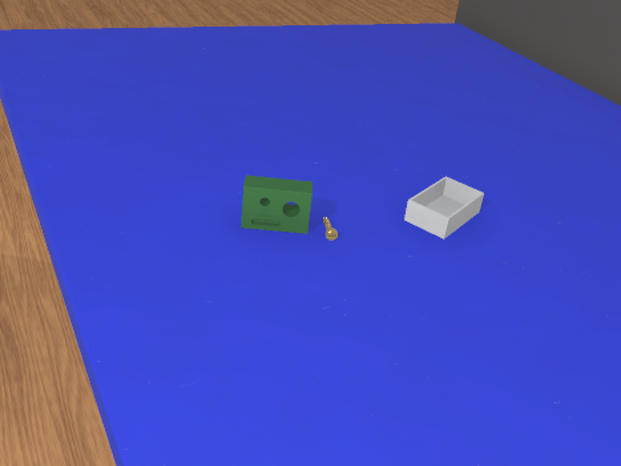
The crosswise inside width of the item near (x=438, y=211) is 4.3 centimetres.
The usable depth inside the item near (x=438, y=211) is 2.1 centimetres.
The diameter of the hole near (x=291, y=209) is 1.6 centimetres.
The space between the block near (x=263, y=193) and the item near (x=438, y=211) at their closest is 10.0 centimetres.
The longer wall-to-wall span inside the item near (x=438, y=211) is 7.3 centimetres.
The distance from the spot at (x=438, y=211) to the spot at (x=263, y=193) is 19.5 centimetres.
